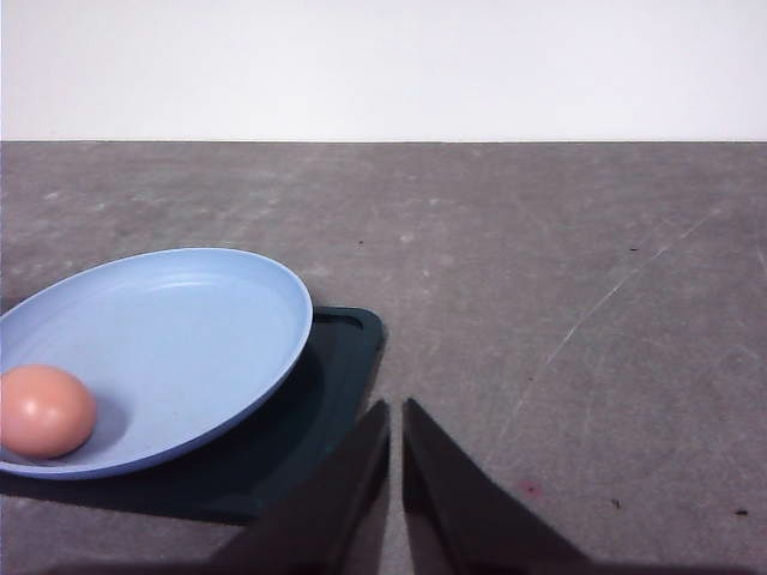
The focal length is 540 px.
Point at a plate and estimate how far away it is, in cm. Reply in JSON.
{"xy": [180, 338], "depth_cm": 35.0}
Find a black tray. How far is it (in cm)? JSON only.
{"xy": [224, 482], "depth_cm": 25.8}
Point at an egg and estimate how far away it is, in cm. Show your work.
Pixel: (46, 404)
Opposite edges: (47, 365), (47, 458)
Span in pixels = 458 - 365 = 93 px
Physical span ~ 4.6 cm
Distance = focal length * physical span / span in pixels = 540 * 4.6 / 93 = 26.7 cm
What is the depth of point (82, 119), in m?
0.755
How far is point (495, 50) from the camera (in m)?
0.635
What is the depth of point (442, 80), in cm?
66.1
